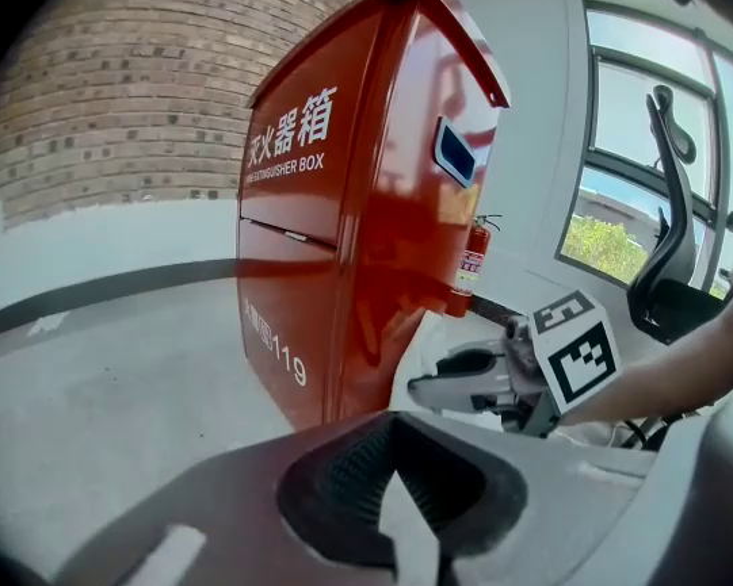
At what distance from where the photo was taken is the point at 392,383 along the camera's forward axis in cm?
22.0

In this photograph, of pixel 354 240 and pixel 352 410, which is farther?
pixel 352 410

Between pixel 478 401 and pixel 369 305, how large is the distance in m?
0.131

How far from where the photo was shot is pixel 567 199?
0.597 m

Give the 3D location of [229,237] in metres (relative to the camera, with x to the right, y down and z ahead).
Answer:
(-0.617, -0.256, 0.844)

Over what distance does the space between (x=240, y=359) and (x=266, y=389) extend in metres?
0.132

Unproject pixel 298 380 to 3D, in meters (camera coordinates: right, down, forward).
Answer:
(-0.081, 0.101, 0.223)

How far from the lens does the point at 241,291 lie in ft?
1.136

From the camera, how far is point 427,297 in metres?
0.208

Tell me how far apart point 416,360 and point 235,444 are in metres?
0.314

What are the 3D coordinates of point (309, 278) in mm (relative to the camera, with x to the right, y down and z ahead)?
(-47, -13, 170)

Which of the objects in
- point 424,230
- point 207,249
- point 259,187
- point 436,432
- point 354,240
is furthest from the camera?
point 207,249

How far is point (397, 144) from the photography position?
0.117 m

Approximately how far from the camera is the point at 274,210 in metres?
0.207

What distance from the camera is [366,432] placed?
7.9 centimetres

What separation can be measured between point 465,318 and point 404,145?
0.886 m

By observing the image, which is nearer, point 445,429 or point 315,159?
point 445,429

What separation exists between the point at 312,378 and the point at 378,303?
10.8cm

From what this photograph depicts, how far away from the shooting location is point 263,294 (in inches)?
10.17

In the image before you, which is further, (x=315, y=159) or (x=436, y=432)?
(x=315, y=159)

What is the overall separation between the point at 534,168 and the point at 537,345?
3.358 ft

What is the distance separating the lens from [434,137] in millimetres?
132

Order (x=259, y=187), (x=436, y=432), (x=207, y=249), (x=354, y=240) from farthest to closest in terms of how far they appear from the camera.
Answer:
(x=207, y=249)
(x=259, y=187)
(x=354, y=240)
(x=436, y=432)
